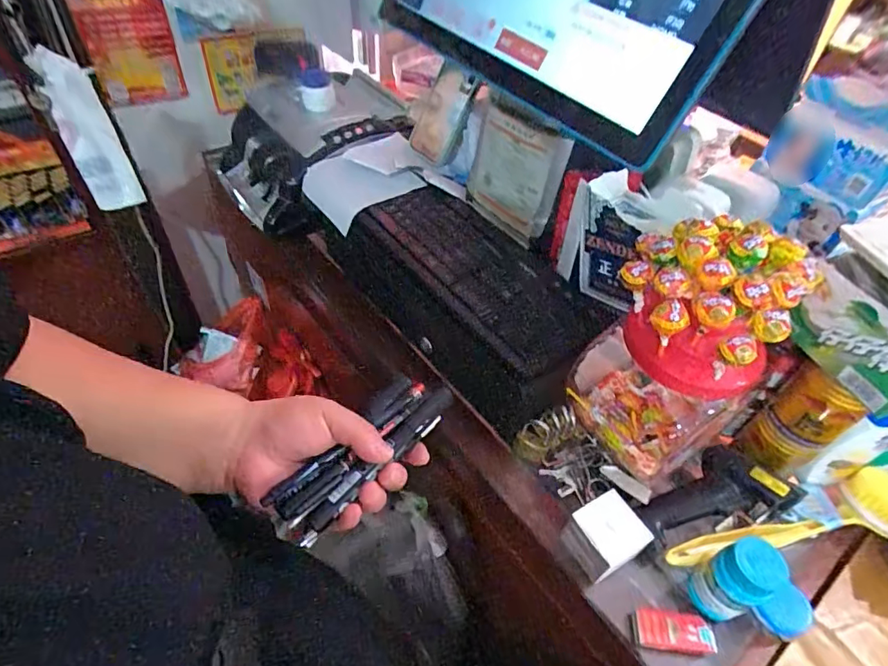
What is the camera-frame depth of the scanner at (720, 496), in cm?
52.9
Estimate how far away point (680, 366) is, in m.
0.408
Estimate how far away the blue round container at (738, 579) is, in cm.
45.7
